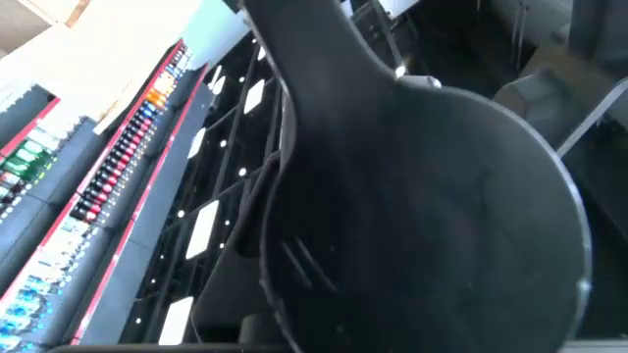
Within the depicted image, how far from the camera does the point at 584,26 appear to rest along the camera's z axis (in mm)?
184

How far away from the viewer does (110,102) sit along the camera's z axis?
82.0 centimetres

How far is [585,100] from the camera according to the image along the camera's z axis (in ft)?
0.628

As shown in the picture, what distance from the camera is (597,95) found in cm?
18.7
